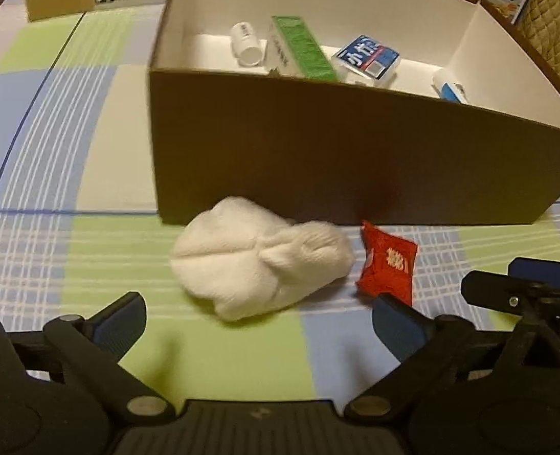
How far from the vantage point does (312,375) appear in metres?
0.210

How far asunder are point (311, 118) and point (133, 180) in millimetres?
145

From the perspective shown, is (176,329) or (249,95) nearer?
(249,95)

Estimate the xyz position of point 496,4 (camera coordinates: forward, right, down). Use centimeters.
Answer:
(46.0, 35.3, -34.6)

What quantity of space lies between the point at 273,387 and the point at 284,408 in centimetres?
15.1

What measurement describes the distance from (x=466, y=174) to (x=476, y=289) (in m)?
0.088

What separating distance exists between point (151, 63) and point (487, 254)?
0.284 meters

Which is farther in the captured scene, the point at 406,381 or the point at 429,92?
the point at 429,92

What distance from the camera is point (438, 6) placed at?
35.8 centimetres

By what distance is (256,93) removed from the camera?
0.164 m

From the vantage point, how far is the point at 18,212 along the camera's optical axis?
0.223 meters

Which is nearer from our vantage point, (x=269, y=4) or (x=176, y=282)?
(x=176, y=282)

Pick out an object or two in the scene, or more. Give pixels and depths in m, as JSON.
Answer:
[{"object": "table", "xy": [14, 165], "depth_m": 0.242}, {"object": "bundled white cloth", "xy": [260, 268], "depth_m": 0.186}, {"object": "small white bottle", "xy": [245, 43], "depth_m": 0.336}, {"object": "large brown box", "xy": [347, 165], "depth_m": 0.215}]

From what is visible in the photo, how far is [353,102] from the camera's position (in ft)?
0.572

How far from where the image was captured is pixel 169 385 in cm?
19.1

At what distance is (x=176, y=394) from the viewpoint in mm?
189

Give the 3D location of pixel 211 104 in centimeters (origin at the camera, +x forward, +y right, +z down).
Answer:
(16.7, -3.1, -5.6)

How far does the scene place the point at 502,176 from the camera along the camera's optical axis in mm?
240
